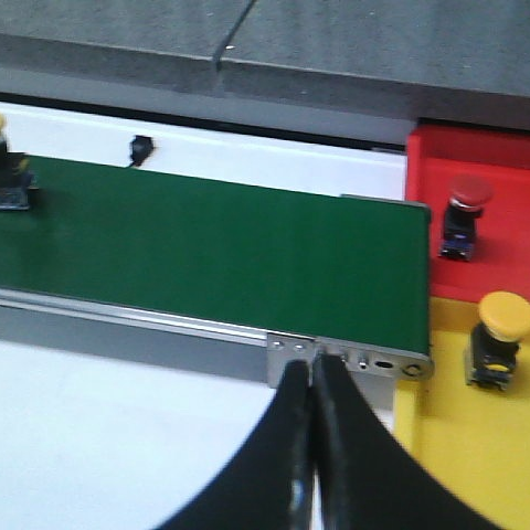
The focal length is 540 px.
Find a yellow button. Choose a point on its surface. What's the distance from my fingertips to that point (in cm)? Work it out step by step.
Where the fingertips would meet: at (323, 401), depth ~ 11.7 cm
Yellow button: at (507, 315), depth ~ 37.4 cm
Ahead = object depth - fingertip depth = 37.4 - 11.7 = 25.7 cm
Right of the fingertips ~ 13.2 cm
Down from the fingertips ~ 1.1 cm
Distance = sqrt(ahead**2 + right**2 + down**2) = sqrt(25.7**2 + 13.2**2 + 1.1**2) = 28.9 cm
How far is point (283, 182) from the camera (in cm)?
59.1
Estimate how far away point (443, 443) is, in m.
0.386
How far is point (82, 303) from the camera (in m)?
0.381
